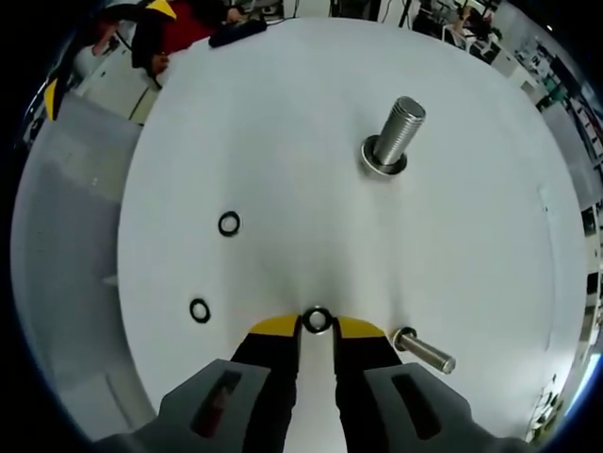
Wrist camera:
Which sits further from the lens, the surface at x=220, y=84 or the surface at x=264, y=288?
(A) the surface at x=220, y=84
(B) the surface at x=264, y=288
A

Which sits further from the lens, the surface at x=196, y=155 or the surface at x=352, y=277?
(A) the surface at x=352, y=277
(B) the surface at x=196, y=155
B

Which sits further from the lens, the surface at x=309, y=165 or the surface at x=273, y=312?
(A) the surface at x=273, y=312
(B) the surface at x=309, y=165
B

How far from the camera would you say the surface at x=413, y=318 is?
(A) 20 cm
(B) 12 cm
B

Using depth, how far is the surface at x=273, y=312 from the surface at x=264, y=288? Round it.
2 cm

